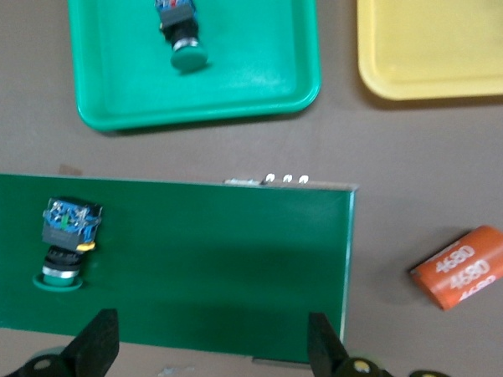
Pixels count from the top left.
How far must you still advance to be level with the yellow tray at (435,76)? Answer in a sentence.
For the fingertips to be even with the yellow tray at (435,76), the arm must advance 17.1 centimeters.
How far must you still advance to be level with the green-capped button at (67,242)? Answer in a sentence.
For the fingertips to be even with the green-capped button at (67,242), the arm must advance 11.7 centimeters.
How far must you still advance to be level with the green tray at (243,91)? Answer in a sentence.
For the fingertips to be even with the green tray at (243,91), the arm must advance 19.6 centimeters.
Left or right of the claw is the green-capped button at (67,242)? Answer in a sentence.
To reach the green-capped button at (67,242), the hand has to go left.
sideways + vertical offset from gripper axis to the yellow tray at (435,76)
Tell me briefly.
Shift 20.8 centimeters to the right and 16.5 centimeters up.
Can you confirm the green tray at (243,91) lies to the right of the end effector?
Yes.
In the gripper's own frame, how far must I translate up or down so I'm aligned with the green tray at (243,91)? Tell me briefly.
Shift 15.5 centimeters up.
